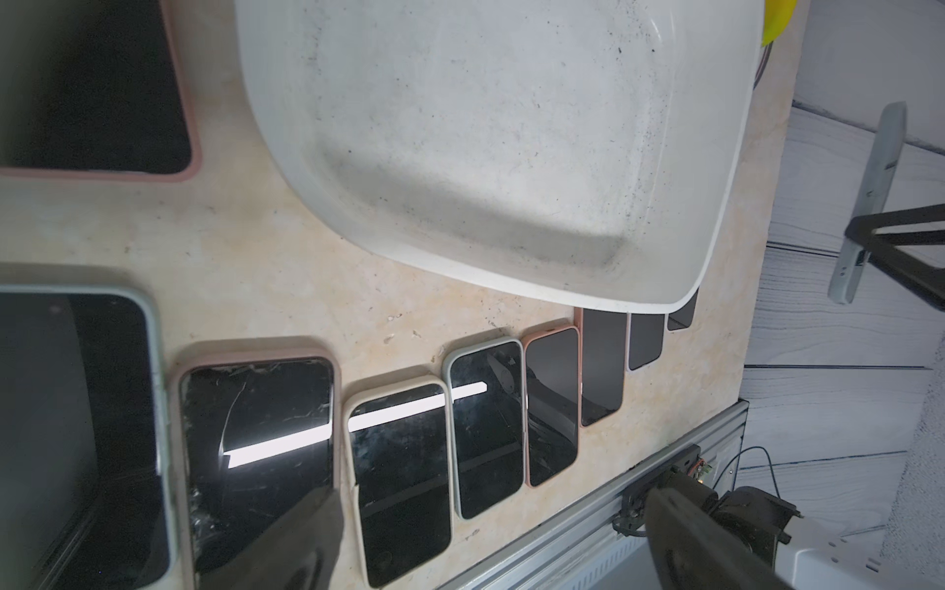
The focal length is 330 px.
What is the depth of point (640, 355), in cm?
39.9
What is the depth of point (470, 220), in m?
0.240
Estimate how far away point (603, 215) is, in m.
0.317
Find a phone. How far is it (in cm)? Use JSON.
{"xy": [552, 349], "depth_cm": 31.0}
